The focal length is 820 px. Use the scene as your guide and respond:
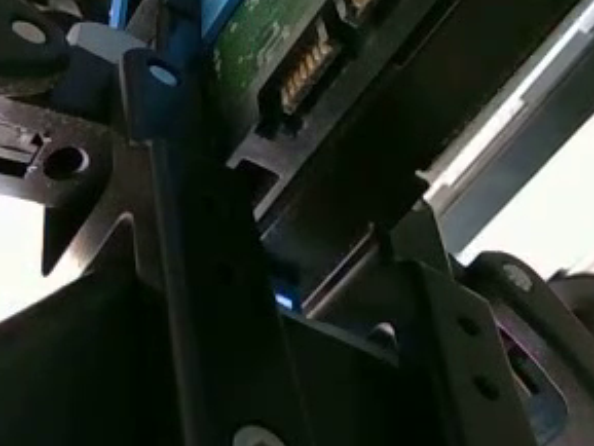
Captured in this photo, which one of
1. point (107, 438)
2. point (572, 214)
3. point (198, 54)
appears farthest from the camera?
point (572, 214)

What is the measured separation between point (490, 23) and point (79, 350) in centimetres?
6.2

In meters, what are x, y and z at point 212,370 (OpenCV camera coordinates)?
(-0.008, 0.013, 0.074)

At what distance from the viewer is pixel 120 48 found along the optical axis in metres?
0.127

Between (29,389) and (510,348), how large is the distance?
0.242ft

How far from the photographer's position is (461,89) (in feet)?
0.349

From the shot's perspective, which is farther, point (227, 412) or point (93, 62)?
point (93, 62)

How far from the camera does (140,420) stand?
7.4 centimetres

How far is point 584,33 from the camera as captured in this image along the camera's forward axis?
29.1 cm

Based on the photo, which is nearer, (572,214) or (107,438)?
(107,438)

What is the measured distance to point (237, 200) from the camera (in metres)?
0.098

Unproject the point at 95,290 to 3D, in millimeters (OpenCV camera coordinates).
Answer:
(-21, 7, 83)

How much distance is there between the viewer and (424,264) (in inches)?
4.67

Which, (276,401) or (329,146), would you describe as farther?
(329,146)

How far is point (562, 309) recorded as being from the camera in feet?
0.417

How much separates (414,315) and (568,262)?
0.523 meters

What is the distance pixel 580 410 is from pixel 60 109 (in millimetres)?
78

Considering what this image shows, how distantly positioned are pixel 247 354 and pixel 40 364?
1.9 cm

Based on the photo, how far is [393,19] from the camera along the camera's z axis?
102mm

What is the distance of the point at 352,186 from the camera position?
11.5 centimetres

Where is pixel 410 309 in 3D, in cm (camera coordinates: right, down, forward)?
(1.4, 1.0, 10.6)

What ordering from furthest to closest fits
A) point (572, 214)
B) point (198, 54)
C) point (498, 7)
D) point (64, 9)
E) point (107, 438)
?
point (572, 214), point (64, 9), point (198, 54), point (498, 7), point (107, 438)

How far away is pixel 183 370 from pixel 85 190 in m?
0.048
